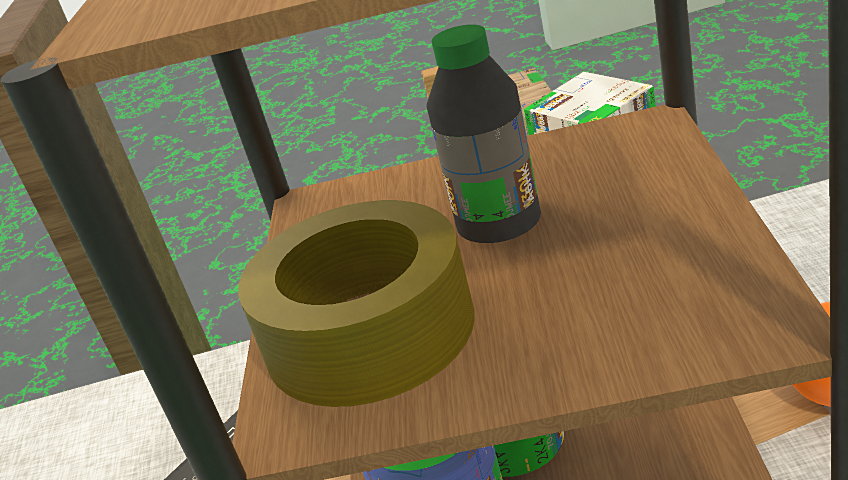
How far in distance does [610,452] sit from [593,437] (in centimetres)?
2.0

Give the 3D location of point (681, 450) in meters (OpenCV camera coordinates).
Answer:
(0.180, 0.147, 0.674)

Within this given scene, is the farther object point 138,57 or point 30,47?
point 30,47

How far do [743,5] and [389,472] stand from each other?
3.457 meters

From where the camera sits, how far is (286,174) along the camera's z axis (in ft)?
10.774

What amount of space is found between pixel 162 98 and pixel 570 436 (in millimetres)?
3792

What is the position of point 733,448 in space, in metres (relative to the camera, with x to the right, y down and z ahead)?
(0.214, 0.144, 0.665)

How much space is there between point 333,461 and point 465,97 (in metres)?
0.206

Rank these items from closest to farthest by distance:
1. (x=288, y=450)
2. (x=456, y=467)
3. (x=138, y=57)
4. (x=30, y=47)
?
(x=138, y=57) < (x=288, y=450) < (x=456, y=467) < (x=30, y=47)

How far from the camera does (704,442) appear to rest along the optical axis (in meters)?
0.676

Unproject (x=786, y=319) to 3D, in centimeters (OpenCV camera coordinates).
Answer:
(17.0, 3.7, 45.2)

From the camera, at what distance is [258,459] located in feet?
1.487

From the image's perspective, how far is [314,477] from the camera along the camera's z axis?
0.446 meters

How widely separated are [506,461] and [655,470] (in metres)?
0.103

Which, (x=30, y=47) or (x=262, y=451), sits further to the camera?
(x=30, y=47)

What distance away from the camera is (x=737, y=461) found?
25.79 inches

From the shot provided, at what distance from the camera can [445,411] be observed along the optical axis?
0.452m

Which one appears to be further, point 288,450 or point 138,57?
point 288,450

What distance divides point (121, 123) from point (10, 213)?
0.701 m

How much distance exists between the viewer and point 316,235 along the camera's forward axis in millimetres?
524

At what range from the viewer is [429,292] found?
45.8 centimetres

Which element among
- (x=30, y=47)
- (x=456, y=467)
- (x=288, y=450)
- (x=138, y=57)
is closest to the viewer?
(x=138, y=57)

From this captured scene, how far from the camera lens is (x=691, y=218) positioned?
54.0 cm
